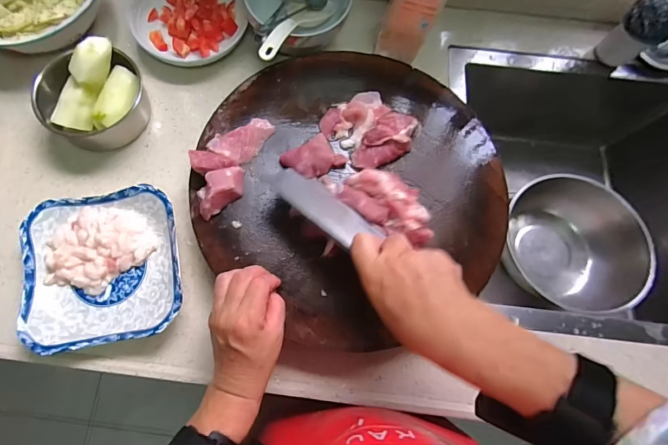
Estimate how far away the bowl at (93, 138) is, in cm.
48.9
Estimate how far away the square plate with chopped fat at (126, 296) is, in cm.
43.9
